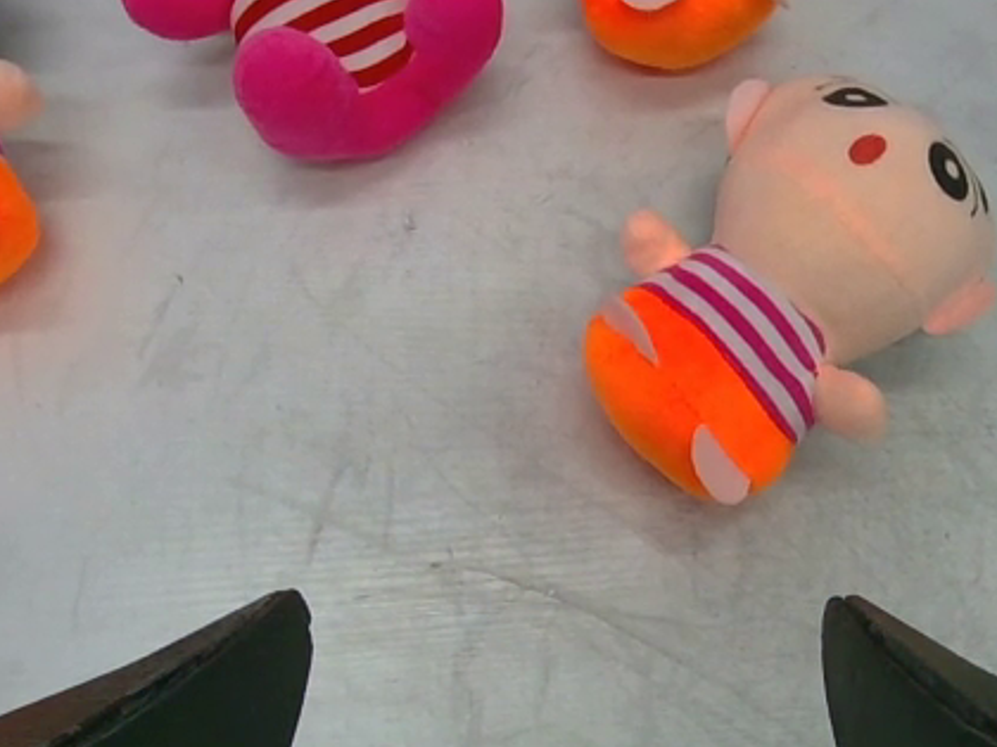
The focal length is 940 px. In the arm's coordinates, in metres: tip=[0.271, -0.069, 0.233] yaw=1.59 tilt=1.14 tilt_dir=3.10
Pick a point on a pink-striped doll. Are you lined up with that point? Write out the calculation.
Pink-striped doll: at (359, 43)
Where the gripper would land if lowered straight down: (520, 688)
Offset right in the image ~ -0.071 m
Offset up in the image ~ 0.236 m
Image right, in the arm's axes = (cos(yaw), sin(yaw)) = (cos(1.59), sin(1.59)) = (-0.019, 1.000)
Image up, in the arm's axes = (-sin(yaw), cos(yaw)) = (-1.000, -0.019)
Move = offset right * image right + offset up * image up = -0.071 * (-0.019, 1.000) + 0.236 * (-1.000, -0.019) = (-0.235, -0.075) m
Goal = tip + move = (0.271, -0.069) + (-0.235, -0.075) = (0.036, -0.144) m
Length of the move = sqrt((-0.235)**2 + (-0.075)**2) = 0.247 m
Lined up (within 0.02 m)? 0.247 >= 0.02, so no
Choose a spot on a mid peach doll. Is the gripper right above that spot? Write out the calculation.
Mid peach doll: at (851, 245)
Where the gripper would land if lowered straight down: (520, 688)
Offset right in the image ~ 0.104 m
Offset up in the image ~ 0.146 m
Image right, in the arm's axes = (cos(yaw), sin(yaw)) = (cos(1.59), sin(1.59)) = (-0.019, 1.000)
Image up, in the arm's axes = (-sin(yaw), cos(yaw)) = (-1.000, -0.019)
Move = offset right * image right + offset up * image up = 0.104 * (-0.019, 1.000) + 0.146 * (-1.000, -0.019) = (-0.148, 0.101) m
Goal = tip + move = (0.271, -0.069) + (-0.148, 0.101) = (0.123, 0.032) m
Length of the move = sqrt((-0.148)**2 + 0.101**2) = 0.179 m
Lined up (within 0.02 m)? 0.179 >= 0.02, so no
